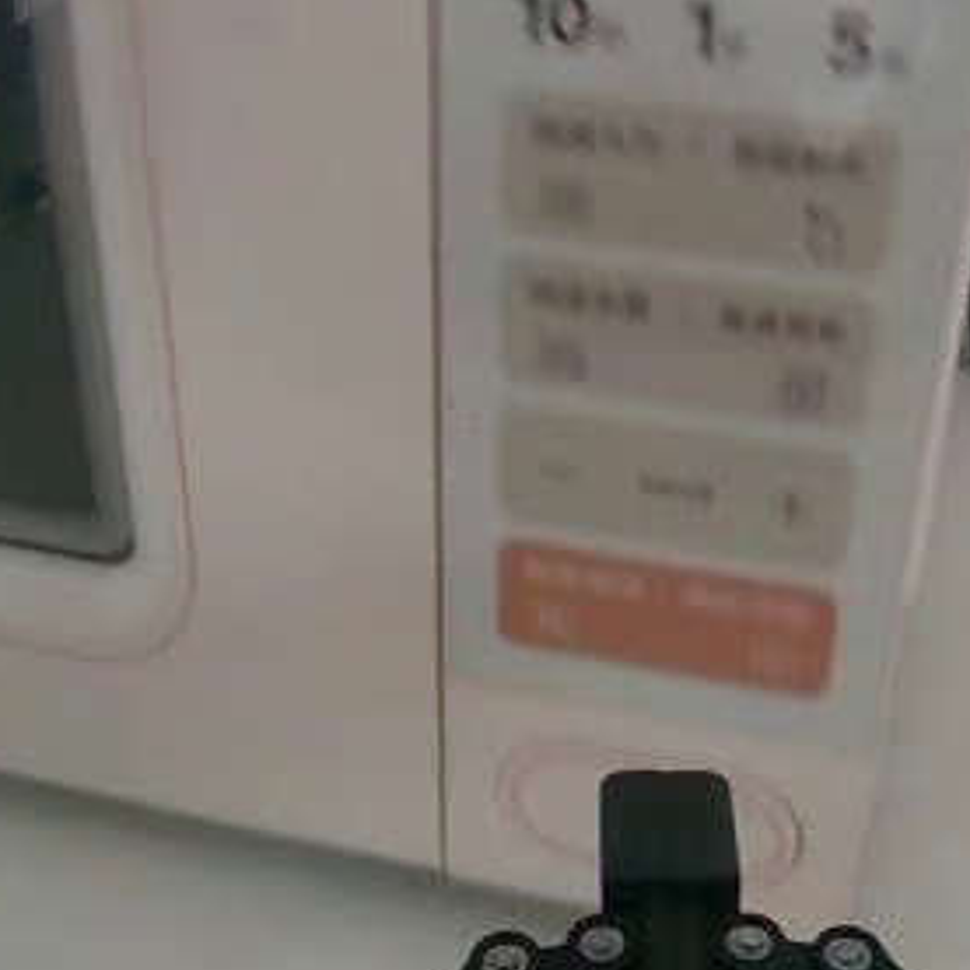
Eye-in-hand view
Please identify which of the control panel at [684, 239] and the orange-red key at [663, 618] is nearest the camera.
The control panel is the nearer one.
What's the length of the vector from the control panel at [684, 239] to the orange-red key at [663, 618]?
0.071 metres or so.
